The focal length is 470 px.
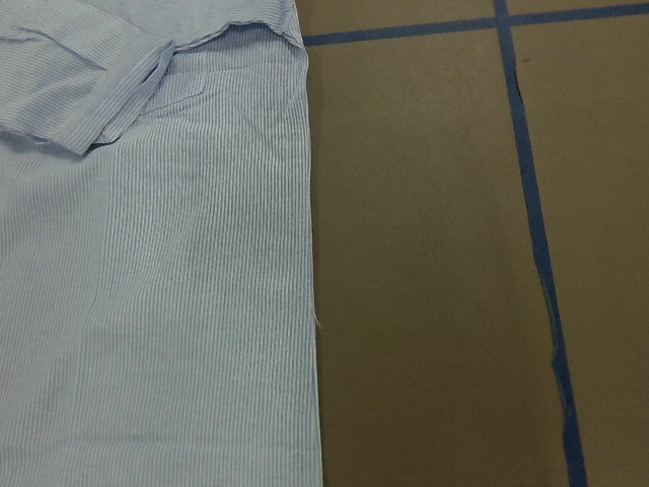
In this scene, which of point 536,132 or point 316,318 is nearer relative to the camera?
point 316,318

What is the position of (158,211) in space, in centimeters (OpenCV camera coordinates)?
(-12.1, -2.2, 33.9)

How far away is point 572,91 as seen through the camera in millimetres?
336

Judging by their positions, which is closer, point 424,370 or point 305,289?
point 424,370

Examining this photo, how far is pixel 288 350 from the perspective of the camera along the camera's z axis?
299mm

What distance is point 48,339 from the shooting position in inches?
12.47

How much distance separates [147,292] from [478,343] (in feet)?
0.72

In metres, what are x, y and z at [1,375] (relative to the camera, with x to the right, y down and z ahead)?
(-0.217, 0.090, 0.312)

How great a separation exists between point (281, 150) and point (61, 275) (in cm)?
17.9

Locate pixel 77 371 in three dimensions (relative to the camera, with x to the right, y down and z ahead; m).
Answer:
(-0.163, 0.085, 0.308)

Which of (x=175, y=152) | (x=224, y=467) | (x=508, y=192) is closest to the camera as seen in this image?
(x=224, y=467)

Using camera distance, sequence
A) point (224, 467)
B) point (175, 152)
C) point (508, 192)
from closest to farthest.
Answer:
1. point (224, 467)
2. point (508, 192)
3. point (175, 152)

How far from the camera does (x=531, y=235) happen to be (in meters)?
0.31

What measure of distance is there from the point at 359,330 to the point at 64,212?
23.2 centimetres

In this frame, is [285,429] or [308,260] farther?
[308,260]

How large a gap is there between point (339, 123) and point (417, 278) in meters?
0.13

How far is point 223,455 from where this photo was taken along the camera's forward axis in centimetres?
28.4

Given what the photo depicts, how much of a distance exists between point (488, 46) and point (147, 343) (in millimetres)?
326

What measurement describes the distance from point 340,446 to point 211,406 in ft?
0.27

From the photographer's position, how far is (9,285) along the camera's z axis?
1.088 feet

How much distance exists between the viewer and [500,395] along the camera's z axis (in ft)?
0.92

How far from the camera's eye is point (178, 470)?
28.3cm

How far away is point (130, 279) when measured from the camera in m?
0.32
